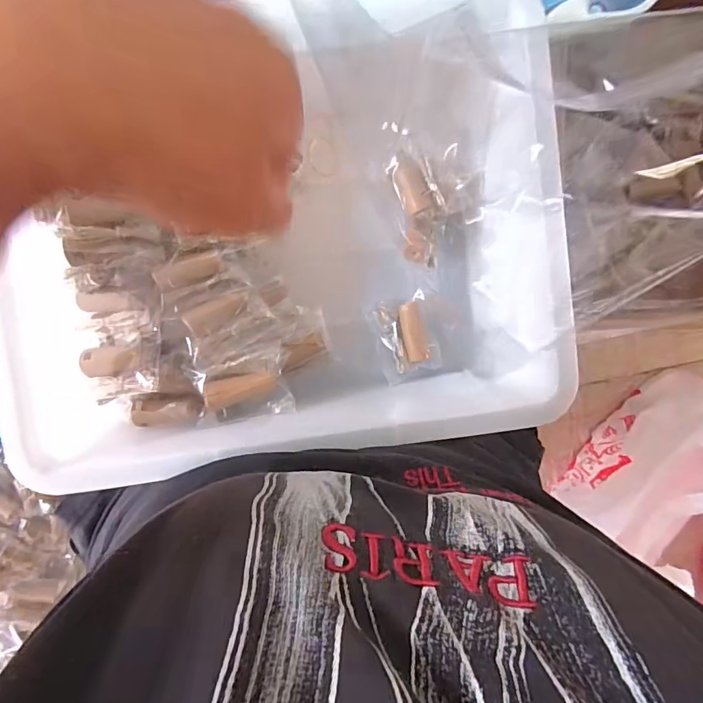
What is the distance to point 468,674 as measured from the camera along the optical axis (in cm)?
15.6

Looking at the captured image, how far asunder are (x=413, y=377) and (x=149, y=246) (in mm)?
233

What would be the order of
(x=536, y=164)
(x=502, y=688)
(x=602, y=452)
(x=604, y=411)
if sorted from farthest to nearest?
(x=604, y=411) > (x=602, y=452) > (x=536, y=164) > (x=502, y=688)

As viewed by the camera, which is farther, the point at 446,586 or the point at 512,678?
the point at 446,586

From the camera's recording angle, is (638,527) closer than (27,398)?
No

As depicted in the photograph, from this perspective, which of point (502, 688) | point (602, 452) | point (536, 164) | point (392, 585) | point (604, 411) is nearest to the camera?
point (502, 688)

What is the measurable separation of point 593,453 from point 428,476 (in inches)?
28.36

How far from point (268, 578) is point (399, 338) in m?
0.259

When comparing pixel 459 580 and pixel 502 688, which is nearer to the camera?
pixel 502 688

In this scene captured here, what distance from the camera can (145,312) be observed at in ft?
1.086

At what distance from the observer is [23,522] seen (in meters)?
0.563

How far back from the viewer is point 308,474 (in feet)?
0.768

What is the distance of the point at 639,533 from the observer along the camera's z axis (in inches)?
34.53

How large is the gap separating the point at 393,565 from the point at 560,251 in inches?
9.06

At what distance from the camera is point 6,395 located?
0.279 m

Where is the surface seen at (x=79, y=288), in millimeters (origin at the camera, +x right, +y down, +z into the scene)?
(-199, -46, 333)

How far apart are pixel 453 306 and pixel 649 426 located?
577 mm

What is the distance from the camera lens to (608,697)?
162 mm

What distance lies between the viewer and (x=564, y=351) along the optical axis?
0.317m

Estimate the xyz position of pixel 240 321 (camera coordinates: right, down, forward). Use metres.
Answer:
(-0.084, -0.023, 0.346)

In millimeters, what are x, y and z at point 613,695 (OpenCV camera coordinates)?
(89, 117, 163)

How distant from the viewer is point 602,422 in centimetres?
92.9

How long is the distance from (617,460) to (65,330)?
813 millimetres
